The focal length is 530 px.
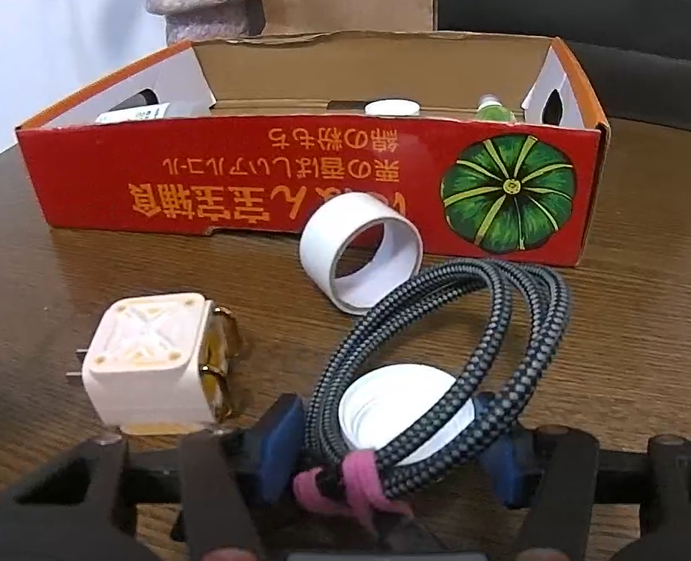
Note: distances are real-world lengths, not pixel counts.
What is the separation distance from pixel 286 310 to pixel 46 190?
186 mm

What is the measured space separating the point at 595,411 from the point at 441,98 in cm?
31.7

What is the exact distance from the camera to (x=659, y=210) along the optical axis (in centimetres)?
27.3

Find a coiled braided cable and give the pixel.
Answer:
(460, 336)

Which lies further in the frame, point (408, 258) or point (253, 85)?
point (253, 85)

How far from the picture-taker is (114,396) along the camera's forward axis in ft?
0.52

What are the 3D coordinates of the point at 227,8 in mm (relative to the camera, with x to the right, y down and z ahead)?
(-133, -294, 519)

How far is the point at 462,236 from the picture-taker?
23.8 centimetres

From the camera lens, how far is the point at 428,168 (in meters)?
0.22

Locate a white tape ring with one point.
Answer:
(361, 253)

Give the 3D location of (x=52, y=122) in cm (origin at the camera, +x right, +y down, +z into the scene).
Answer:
(-19.1, -10.0, 29.7)

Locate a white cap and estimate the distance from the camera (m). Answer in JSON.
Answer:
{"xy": [387, 401], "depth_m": 0.136}

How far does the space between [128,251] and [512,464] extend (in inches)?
9.48

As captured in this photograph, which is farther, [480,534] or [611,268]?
[611,268]

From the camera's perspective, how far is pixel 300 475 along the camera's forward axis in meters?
0.12

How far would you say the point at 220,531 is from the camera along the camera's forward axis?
0.06 m

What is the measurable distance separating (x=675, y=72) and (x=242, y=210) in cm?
37.2

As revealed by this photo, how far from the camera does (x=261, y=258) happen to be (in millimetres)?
259

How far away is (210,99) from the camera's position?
46.4cm

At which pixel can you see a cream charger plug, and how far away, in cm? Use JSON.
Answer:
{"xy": [146, 358], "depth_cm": 15.9}

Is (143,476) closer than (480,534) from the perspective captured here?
Yes

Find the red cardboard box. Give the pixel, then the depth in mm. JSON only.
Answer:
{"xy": [316, 184], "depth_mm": 240}
